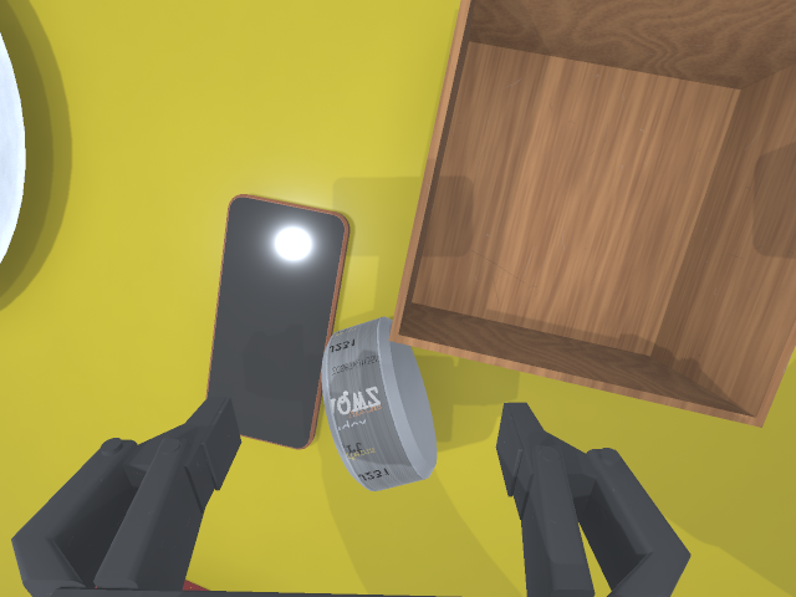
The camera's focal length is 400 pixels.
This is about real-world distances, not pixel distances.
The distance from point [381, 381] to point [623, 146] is 18.2cm.
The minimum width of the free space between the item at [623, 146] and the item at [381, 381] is 0.4cm.
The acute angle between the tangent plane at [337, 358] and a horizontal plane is 55 deg.
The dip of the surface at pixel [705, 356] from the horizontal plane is 90 deg.
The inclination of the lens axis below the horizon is 79 deg.
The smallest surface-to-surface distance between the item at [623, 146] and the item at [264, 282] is 4.2cm.
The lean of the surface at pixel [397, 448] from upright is 80 deg.
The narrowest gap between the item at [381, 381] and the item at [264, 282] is 1.6cm.
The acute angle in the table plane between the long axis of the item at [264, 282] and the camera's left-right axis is 79 deg.
